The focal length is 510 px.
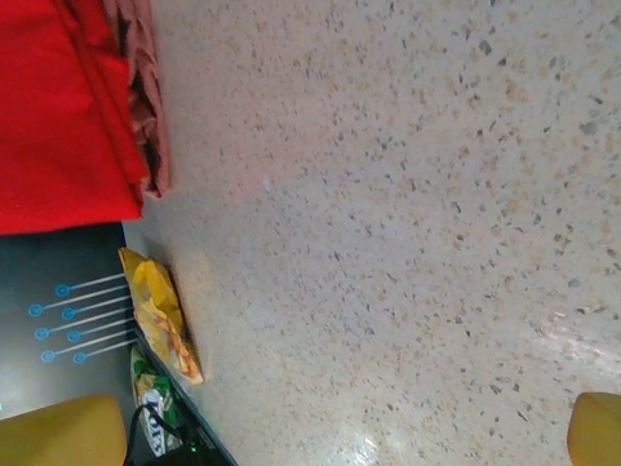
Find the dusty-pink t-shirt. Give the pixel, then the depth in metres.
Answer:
[136,34], 0.401 metres

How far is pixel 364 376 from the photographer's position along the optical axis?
245 mm

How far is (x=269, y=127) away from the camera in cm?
27.3

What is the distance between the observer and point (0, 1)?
369 mm

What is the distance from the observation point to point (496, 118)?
148 millimetres

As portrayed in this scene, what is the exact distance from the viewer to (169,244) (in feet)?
1.68

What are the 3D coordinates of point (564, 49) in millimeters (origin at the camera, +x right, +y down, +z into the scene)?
(65, -47, 125)

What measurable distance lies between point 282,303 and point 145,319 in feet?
0.95

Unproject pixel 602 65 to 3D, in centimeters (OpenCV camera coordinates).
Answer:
(7.1, -4.1, 11.8)

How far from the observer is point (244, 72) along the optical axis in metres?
0.28

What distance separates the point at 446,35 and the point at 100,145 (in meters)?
0.34

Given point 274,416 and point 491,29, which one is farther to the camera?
point 274,416

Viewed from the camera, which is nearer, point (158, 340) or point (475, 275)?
point (475, 275)

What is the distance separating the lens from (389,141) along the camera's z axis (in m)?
0.19

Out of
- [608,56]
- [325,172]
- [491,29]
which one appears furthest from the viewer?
[325,172]

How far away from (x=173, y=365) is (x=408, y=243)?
40.0 centimetres

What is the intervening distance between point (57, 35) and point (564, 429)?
1.357 feet

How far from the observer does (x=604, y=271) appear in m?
0.13
